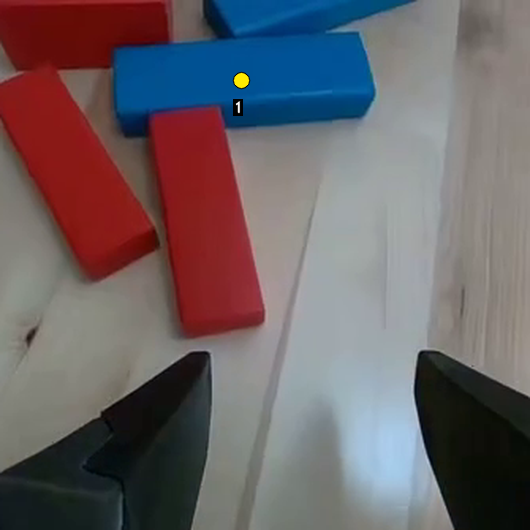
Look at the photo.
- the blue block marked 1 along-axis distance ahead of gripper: 3.8 inches
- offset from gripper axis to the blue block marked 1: Left by 0.8 inches and up by 2.4 inches
